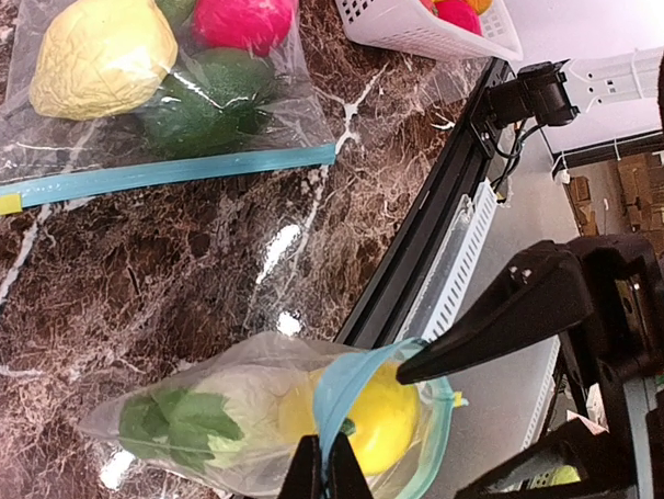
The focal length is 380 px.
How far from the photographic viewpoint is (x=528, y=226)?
1.870 ft

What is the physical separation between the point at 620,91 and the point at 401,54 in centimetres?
27.5

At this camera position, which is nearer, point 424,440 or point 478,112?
point 424,440

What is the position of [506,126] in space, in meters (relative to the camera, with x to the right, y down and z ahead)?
(0.267, -0.185, 0.510)

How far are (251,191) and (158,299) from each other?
0.323 feet

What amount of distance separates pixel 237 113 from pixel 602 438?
24.5cm

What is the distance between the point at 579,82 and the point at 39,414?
600 mm

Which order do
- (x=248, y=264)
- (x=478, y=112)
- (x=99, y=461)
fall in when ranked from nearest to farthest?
(x=99, y=461)
(x=248, y=264)
(x=478, y=112)

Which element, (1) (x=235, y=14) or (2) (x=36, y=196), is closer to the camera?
(2) (x=36, y=196)

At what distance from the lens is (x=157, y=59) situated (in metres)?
0.156

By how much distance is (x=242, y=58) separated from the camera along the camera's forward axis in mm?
187

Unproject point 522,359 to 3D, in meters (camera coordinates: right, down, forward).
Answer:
(0.295, 0.168, 0.514)

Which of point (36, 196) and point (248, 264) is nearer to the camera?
point (36, 196)

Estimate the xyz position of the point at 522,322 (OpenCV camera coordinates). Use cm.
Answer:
(6.2, 2.4, 11.0)

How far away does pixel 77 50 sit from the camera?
0.422 feet

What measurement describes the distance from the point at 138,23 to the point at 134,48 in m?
0.014

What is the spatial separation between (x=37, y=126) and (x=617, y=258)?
282 millimetres

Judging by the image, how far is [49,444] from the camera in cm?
15.3

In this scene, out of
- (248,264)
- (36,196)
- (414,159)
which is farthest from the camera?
(414,159)

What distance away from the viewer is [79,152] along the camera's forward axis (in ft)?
0.597

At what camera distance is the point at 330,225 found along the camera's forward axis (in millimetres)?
299

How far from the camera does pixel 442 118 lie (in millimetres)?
429

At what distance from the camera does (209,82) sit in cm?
17.4
